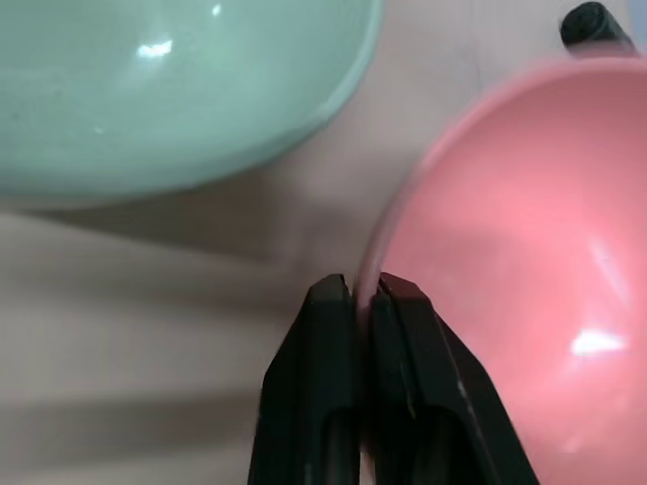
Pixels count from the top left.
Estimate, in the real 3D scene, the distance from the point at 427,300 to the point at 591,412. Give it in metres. 0.10 metres
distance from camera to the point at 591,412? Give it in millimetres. 133 millimetres
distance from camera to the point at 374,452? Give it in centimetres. 7 centimetres
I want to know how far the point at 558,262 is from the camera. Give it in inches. 5 inches
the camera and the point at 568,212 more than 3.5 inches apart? Yes
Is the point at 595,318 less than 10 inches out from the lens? Yes
